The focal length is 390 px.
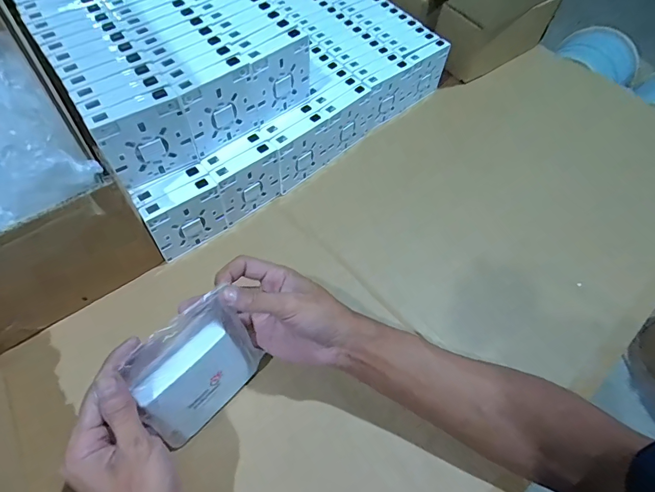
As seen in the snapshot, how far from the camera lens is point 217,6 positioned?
1.526ft

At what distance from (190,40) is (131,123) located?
0.13 m

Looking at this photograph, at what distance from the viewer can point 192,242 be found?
47.8 centimetres

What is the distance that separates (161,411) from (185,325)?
74 millimetres

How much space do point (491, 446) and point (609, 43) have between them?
162.3cm

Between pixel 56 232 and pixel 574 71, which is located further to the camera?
pixel 574 71

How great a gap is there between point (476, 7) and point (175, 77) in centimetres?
47.6

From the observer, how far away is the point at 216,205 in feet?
1.52

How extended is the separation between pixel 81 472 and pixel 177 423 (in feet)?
0.29

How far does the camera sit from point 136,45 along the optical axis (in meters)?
0.42

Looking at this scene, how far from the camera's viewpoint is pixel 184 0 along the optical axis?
46.7cm

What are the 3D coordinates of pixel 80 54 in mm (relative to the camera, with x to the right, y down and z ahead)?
(-253, -196, 400)

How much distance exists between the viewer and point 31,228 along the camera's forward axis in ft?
1.06

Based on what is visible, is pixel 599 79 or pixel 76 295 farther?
pixel 599 79

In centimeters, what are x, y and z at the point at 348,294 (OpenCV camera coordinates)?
(2.5, 5.8, 46.7)

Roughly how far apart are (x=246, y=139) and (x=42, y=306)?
27.8 cm

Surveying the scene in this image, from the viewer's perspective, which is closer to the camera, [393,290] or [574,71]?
[393,290]

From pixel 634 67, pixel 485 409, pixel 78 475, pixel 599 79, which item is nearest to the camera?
pixel 78 475

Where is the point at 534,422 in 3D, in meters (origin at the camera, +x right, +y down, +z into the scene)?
(0.177, 0.152, 0.335)

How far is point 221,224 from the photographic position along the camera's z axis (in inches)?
19.45

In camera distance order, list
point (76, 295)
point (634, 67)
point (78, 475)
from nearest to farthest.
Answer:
point (78, 475), point (76, 295), point (634, 67)

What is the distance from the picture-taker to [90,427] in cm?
28.1

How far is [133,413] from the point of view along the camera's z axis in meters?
0.28
